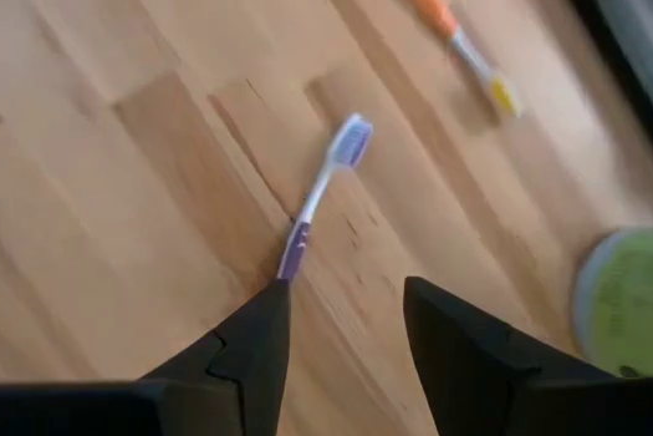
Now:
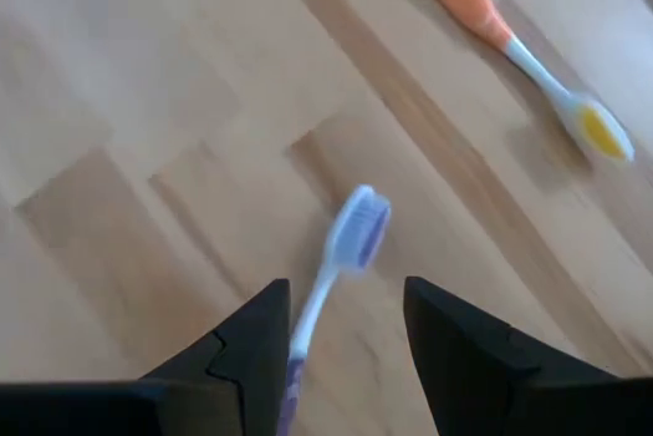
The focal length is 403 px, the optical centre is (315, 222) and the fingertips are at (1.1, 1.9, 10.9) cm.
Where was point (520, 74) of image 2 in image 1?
[459, 57]
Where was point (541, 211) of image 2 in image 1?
[466, 147]
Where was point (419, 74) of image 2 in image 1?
[395, 48]
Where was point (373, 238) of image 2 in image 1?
[360, 148]
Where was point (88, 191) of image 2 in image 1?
[164, 101]
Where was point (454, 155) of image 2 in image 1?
[414, 103]
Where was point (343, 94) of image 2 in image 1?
[344, 54]
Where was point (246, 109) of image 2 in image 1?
[277, 56]
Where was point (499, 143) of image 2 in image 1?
[443, 100]
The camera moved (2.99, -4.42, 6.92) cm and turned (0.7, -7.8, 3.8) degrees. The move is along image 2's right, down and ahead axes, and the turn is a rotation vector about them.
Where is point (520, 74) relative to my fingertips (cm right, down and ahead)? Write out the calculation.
Same point in image 1: (459, 57)
Lens distortion: small
Without the rotation = (459, 57) rotated by (-0.7, 7.8, -3.8) degrees = (511, 42)
Shift in y = 42 - 74 = -32 px
Pixels from centre = 42 - 222 = -180 px
Depth = (focal length * move down - pixels from centre * move ahead) / shift = (403 * (-4.42) - (-180) * 6.92) / (-32) = (-1781.26 - (-1245.6)) / (-32) = -535.66 / (-32) = 16.7 cm
Right of the camera = (x - centre x) * depth / focal length = (520 - 315) * 16.7 / 403 = 8.5 cm
Down from the camera = (y - centre y) * depth / focal length = (74 - 222) * 16.7 / 403 = -6.1 cm
Offset = (right, down, depth) - fingertips = (8.5, -6.1, 16.7) - (1.1, 1.9, 10.9) = (7.4, -8.0, 5.8) cm
If I closed now, would that point be between the fingertips? no
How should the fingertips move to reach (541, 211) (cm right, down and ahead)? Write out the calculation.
Same point in image 1: (466, 147)
Lens distortion: small
Without the rotation = (466, 147) rotated by (-0.7, 7.8, -3.8) degrees = (526, 135)
Shift in y = 135 - 211 = -76 px
Pixels from centre = 135 - 222 = -87 px
Depth = (focal length * move down - pixels from centre * move ahead) / shift = (403 * (-4.42) - (-87) * 6.92) / (-76) = (-1781.26 - (-602.04)) / (-76) = -1179.22 / (-76) = 15.5 cm
Right of the camera = (x - centre x) * depth / focal length = (541 - 315) * 15.5 / 403 = 8.7 cm
Down from the camera = (y - centre y) * depth / focal length = (211 - 222) * 15.5 / 403 = -0.4 cm
Offset = (right, down, depth) - fingertips = (8.7, -0.4, 15.5) - (1.1, 1.9, 10.9) = (7.6, -2.3, 4.6) cm
If I closed now, would that point be between the fingertips? no
